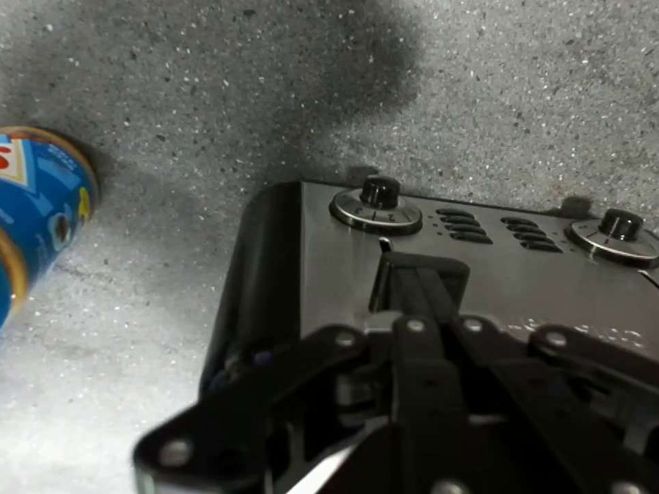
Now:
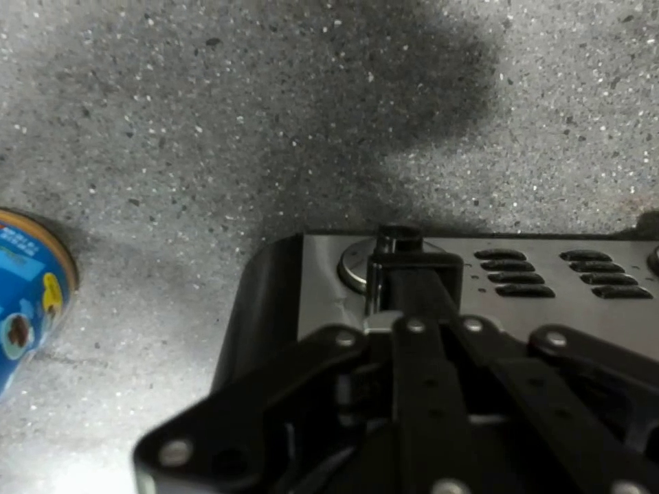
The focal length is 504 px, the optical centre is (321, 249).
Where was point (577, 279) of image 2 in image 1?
[511, 235]
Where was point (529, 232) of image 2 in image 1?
[479, 202]
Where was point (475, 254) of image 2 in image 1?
[436, 211]
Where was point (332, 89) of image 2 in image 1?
[339, 65]
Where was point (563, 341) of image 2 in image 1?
on the gripper
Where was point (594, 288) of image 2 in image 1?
[521, 242]
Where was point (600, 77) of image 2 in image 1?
[545, 84]
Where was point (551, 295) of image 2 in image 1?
[490, 243]
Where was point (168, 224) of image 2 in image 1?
[186, 160]
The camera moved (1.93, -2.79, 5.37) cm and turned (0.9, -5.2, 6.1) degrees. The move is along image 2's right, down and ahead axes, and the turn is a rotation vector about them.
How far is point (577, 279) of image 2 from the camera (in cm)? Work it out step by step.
Match in image 1: (511, 235)
Lens distortion: small
Corrected for the turn = (511, 235) rotated by (-0.9, 5.2, -6.1) degrees = (563, 219)
Disparity in y = 219 − 279 = -60 px
Pixels from centre = 219 − 249 = -30 px
Depth = (focal length × move down − pixels from centre × move ahead) / disparity = (504 × (-2.79) − (-30) × 5.37) / (-60) = (-1406.16 − (-161.1)) / (-60) = -1245.06 / (-60) = 20.8 cm
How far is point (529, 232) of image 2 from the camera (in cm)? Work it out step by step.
Match in image 1: (479, 202)
Lens distortion: small
Corrected for the turn = (479, 202) rotated by (-0.9, 5.2, -6.1) degrees = (525, 189)
Disparity in y = 189 − 232 = -43 px
Pixels from centre = 189 − 249 = -60 px
Depth = (focal length × move down − pixels from centre × move ahead) / disparity = (504 × (-2.79) − (-60) × 5.37) / (-43) = (-1406.16 − (-322.2)) / (-43) = -1083.96 / (-43) = 25.2 cm
